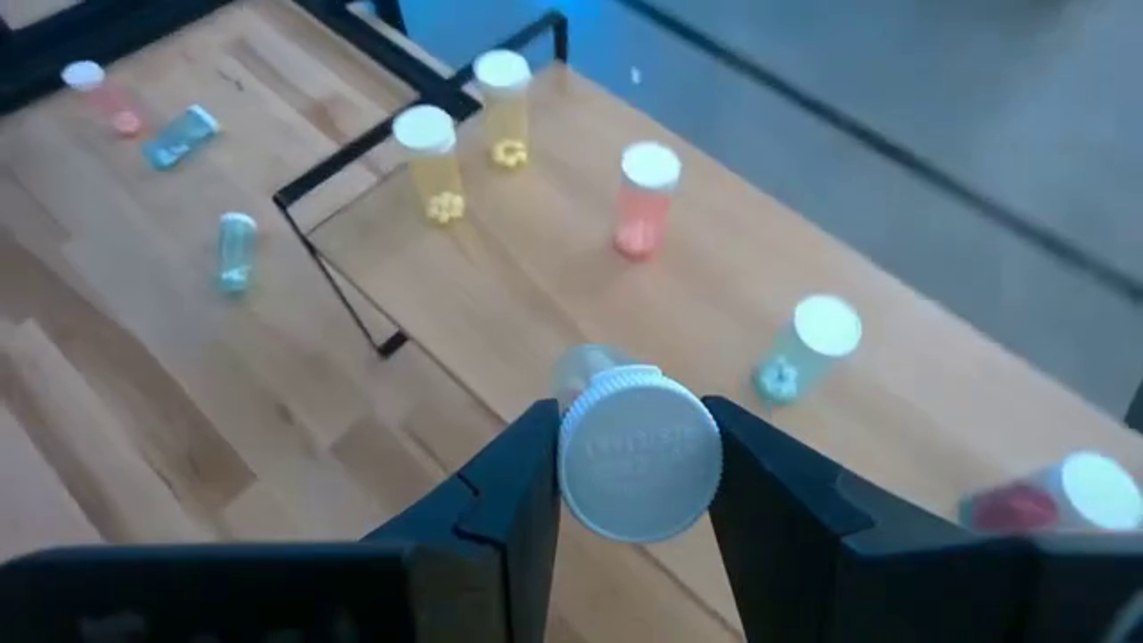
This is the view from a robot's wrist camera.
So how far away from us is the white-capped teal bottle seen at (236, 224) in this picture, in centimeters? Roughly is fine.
46 cm
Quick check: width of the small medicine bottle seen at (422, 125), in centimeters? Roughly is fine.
2 cm
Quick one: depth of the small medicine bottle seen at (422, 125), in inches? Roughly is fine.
10 in
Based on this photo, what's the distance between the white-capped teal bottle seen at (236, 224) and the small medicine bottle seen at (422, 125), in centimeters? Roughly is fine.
28 cm
